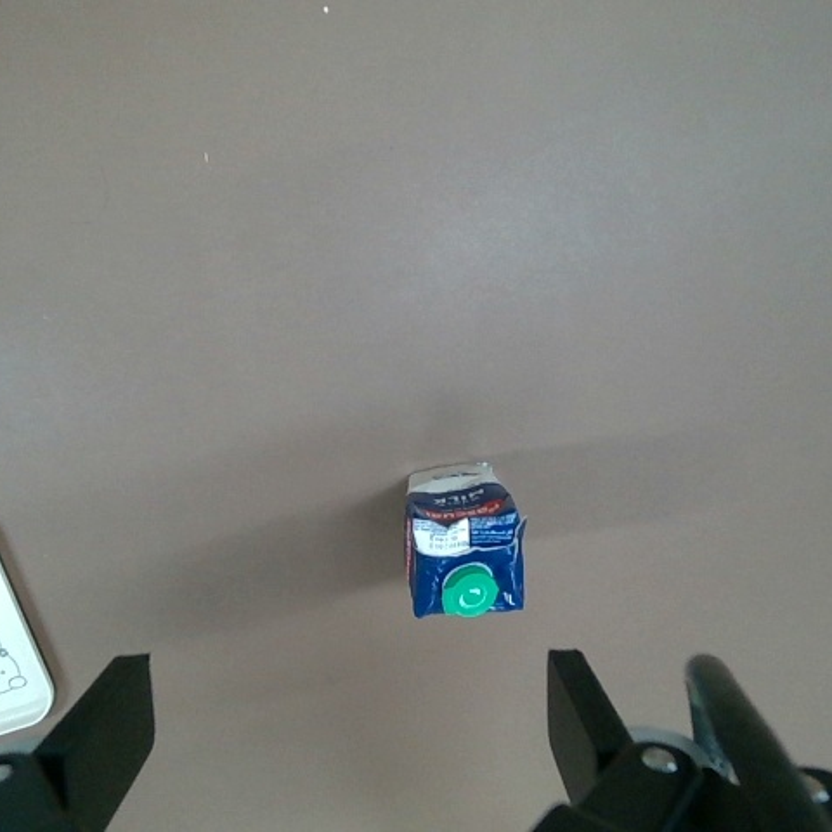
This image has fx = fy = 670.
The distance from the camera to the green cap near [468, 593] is 0.41 m.
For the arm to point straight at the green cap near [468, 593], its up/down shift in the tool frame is 0.07 m down.
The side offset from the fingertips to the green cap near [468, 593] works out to 0.06 m right.
